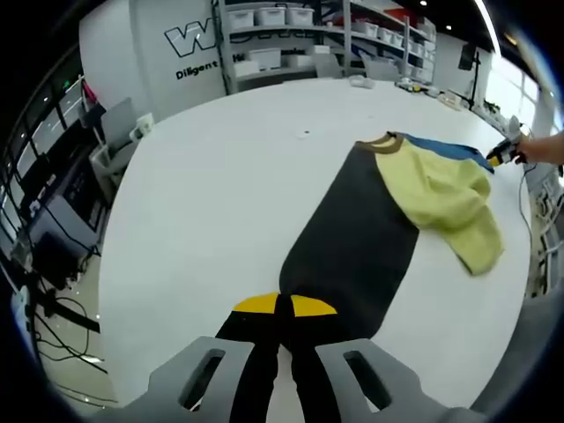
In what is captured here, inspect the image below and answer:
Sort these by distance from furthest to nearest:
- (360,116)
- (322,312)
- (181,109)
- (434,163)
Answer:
(181,109), (360,116), (434,163), (322,312)

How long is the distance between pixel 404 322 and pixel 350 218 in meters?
0.142

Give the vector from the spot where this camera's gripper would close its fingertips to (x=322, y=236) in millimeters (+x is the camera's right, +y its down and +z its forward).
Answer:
(44, -21, 83)

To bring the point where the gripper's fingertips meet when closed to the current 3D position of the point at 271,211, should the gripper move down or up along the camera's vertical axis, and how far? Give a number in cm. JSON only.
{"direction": "up", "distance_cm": 4.9}

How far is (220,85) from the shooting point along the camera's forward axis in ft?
6.288

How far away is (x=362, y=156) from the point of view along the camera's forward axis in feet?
1.023

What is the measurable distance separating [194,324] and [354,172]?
1.005 feet

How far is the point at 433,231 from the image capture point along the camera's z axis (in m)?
0.203

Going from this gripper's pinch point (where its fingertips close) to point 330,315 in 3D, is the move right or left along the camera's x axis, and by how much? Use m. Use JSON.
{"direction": "right", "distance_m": 0.025}

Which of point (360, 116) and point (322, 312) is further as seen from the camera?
point (360, 116)

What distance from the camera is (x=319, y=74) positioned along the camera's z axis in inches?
66.12

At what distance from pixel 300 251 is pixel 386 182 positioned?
179 millimetres

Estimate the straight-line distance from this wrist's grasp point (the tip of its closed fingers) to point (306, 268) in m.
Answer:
0.060

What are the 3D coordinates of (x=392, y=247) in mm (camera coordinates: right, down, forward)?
(125, 42, 191)

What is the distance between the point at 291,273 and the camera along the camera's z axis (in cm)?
17.9

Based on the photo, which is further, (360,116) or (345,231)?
(360,116)

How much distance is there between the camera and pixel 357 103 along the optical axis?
1.783 feet

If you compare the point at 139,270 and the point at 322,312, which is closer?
the point at 322,312

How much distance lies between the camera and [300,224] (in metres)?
0.232

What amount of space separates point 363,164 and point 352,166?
24 millimetres

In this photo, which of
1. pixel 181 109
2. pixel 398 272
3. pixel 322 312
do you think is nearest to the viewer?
pixel 322 312

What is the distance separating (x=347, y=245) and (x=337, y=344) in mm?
144

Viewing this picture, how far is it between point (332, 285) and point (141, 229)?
299 millimetres

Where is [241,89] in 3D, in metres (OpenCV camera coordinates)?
(-0.546, -1.510, 1.929)

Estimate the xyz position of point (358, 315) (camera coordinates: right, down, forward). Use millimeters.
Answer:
(66, 96, 142)

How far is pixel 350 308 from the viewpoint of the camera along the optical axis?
0.484ft

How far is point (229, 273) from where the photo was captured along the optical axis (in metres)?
0.194
